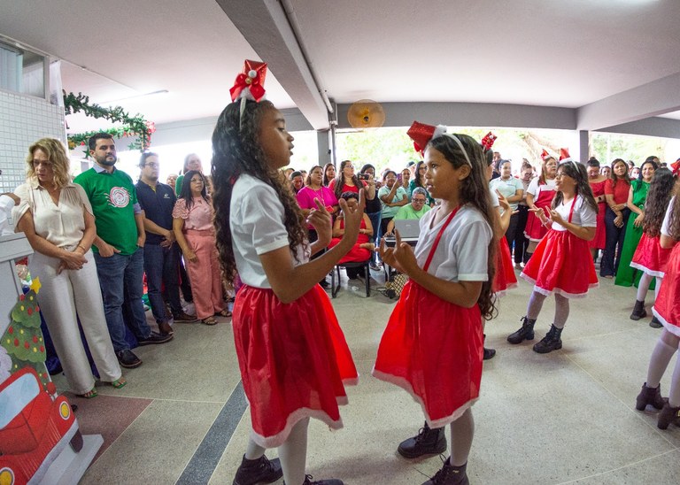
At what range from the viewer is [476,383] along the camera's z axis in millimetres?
1253

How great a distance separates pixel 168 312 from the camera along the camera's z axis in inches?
146

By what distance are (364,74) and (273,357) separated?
6593 mm

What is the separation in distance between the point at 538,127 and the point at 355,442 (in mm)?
10047

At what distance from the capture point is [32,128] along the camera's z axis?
4.09 m

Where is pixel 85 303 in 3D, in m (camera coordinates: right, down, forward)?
(-1.64, 0.39, 2.19)

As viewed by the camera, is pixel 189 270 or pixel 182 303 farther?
pixel 182 303

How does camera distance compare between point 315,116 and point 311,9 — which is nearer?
point 311,9

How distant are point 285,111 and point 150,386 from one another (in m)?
7.84

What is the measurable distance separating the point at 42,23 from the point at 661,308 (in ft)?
20.3

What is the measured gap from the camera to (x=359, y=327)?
10.6 ft

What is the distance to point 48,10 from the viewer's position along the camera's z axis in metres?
3.65

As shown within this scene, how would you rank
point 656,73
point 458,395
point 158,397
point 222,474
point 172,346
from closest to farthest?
point 458,395, point 222,474, point 158,397, point 172,346, point 656,73

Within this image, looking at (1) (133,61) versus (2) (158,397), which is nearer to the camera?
(2) (158,397)

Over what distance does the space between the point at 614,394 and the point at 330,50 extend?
5.46 metres

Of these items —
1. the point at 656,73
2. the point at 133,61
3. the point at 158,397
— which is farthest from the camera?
the point at 656,73

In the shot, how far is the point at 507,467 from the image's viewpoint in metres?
1.55

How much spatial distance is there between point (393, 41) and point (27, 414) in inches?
221

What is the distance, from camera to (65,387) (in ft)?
7.97

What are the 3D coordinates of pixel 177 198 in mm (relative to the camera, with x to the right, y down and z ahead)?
(-1659, -447, 3484)

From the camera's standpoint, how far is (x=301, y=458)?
1156 millimetres

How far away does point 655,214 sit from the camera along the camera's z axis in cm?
319

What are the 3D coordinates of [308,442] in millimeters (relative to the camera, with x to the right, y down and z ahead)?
(-165, 1048, 1792)
